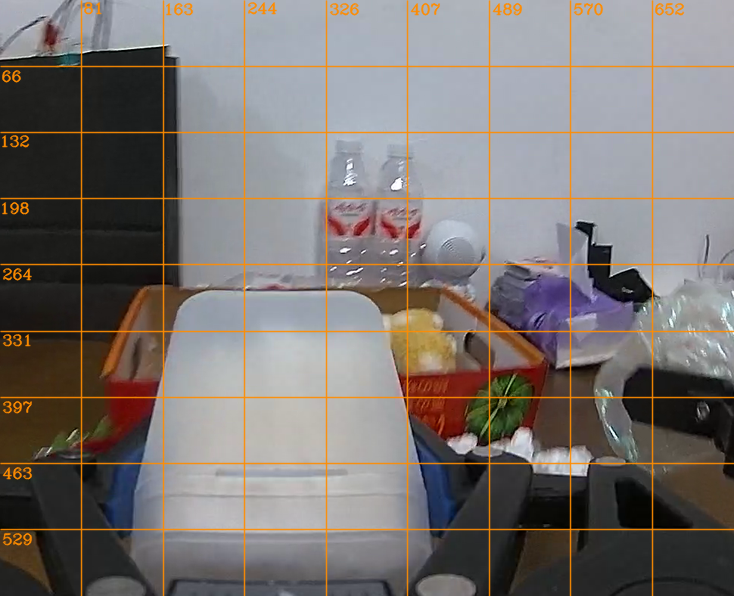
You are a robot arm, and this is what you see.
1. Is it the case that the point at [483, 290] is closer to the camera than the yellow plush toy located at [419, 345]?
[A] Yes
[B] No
B
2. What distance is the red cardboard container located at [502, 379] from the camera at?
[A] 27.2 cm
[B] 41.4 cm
B
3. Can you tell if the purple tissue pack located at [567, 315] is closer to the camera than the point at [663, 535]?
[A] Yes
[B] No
B
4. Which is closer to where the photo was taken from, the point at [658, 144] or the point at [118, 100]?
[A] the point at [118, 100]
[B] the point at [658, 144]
A
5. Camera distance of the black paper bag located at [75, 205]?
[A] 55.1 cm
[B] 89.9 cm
A
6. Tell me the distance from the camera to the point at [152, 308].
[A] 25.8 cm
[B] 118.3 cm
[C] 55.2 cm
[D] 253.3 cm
C
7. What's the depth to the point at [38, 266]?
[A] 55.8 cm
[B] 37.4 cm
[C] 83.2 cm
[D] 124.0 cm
A
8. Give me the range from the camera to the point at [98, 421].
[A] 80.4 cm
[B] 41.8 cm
B
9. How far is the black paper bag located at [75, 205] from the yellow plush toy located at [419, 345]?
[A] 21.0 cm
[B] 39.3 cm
B
